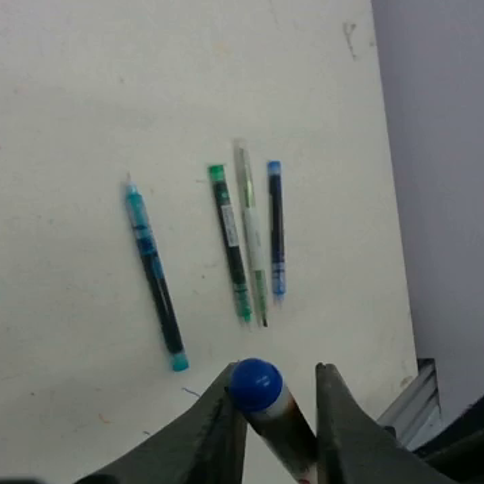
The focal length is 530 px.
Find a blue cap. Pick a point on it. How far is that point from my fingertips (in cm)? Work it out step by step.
Where the fingertips would meet: at (288, 369), depth ≈ 14.8 cm
Blue cap: at (257, 380), depth ≈ 11.6 cm
Ahead = object depth - fingertip depth = 11.6 - 14.8 = -3.2 cm
Right of the fingertips ≈ -0.5 cm
Down from the fingertips ≈ -0.3 cm
Total distance = sqrt(ahead^2 + right^2 + down^2) = sqrt((-3.2)^2 + (-0.5)^2 + (-0.3)^2) = 3.3 cm
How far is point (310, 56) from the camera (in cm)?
52.2
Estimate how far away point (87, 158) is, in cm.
28.3
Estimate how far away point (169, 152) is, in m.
0.34
